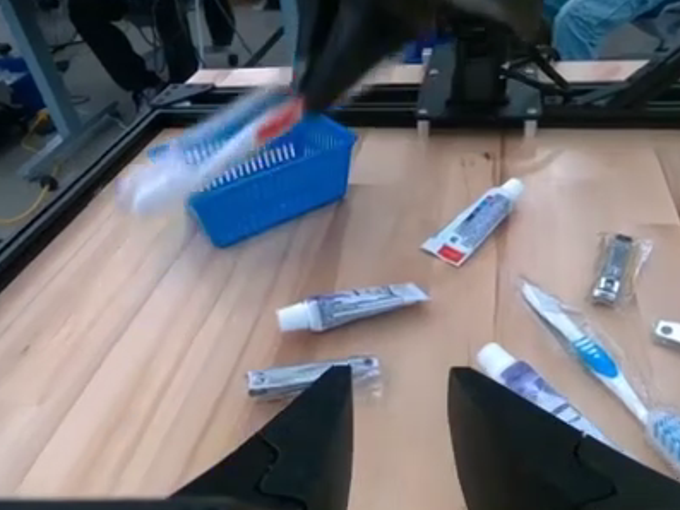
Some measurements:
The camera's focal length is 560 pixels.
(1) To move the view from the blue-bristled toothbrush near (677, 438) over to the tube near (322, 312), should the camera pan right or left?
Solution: left
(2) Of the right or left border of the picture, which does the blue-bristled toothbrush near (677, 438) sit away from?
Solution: left
